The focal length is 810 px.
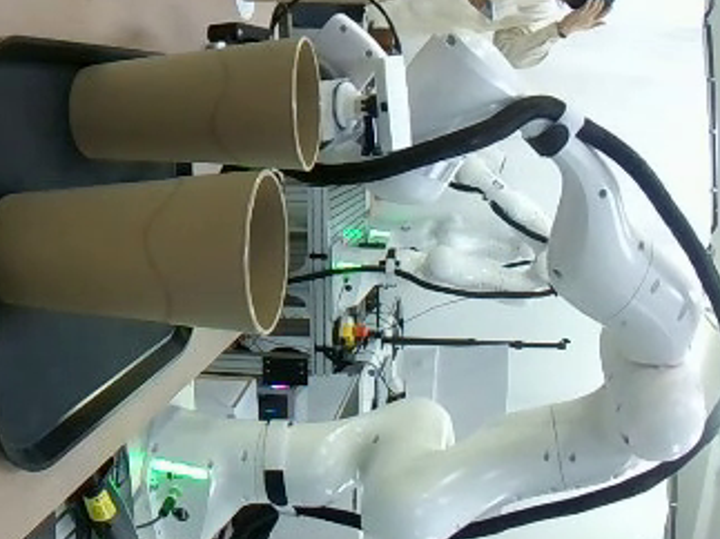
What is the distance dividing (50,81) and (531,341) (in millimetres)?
3036

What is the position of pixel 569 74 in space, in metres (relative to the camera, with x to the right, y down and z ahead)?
(0.882, -0.799, 3.229)

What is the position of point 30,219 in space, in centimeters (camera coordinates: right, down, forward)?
(-17.6, -2.8, 40.9)

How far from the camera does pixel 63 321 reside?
20.70 inches

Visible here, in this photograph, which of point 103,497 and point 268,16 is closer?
point 103,497

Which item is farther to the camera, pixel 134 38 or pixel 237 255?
pixel 134 38

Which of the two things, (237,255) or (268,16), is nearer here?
(237,255)

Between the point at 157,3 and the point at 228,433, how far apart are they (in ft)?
1.799

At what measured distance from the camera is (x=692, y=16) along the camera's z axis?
10.256 feet

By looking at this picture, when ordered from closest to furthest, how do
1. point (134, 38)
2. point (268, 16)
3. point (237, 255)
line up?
point (237, 255) < point (134, 38) < point (268, 16)

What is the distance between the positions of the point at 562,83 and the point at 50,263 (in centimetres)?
311.0

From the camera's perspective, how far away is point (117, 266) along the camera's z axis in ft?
1.282

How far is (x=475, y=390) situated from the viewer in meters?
3.176

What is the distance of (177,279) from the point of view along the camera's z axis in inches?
15.17

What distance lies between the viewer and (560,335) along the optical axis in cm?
331.2

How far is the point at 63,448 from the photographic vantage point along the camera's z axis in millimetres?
489

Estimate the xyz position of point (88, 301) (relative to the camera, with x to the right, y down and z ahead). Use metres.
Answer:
(-0.143, 0.017, 0.411)

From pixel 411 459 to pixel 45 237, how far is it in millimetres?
660

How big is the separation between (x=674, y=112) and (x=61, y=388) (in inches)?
127.69

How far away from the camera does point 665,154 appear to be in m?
3.323

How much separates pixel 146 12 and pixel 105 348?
29.6 centimetres

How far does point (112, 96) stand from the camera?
498 mm

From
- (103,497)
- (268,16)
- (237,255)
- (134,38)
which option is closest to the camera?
(237,255)
